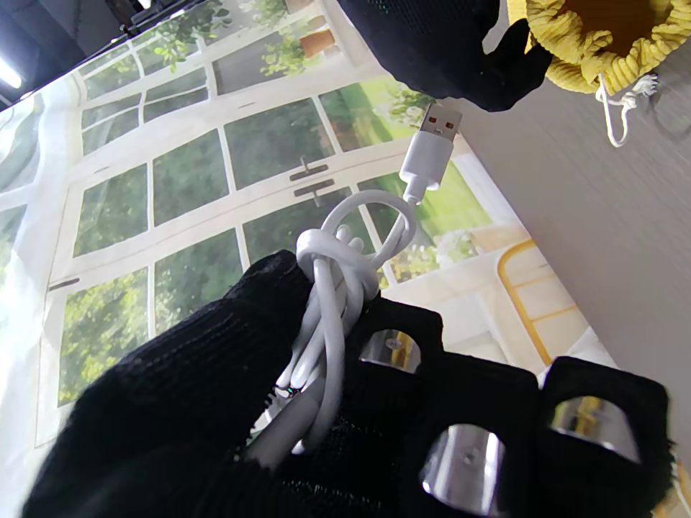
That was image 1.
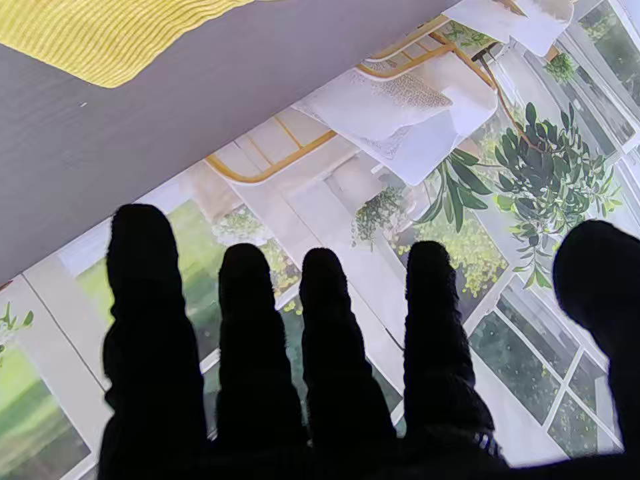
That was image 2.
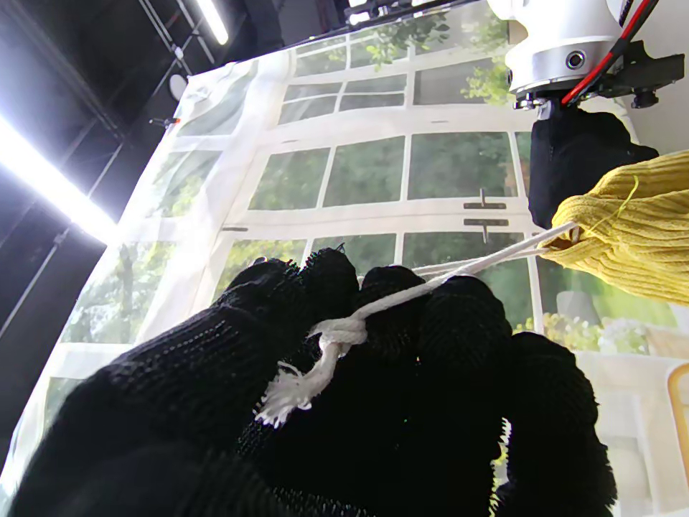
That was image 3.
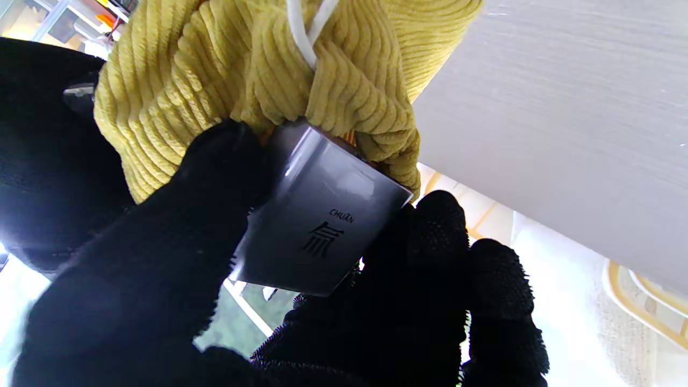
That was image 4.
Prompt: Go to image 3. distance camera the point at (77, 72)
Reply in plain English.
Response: The depth of the point at (77, 72) is 181.2 centimeters.

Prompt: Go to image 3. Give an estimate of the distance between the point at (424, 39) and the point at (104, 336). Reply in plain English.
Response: The straight-line distance between the point at (424, 39) and the point at (104, 336) is 97.5 centimeters.

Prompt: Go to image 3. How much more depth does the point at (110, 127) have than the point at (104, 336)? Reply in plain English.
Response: How much farther the point at (110, 127) is than the point at (104, 336) from the camera: 125.2 centimeters.

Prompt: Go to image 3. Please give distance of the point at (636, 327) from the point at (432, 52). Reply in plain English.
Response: A straight line from the point at (636, 327) to the point at (432, 52) would be 74.7 centimeters long.

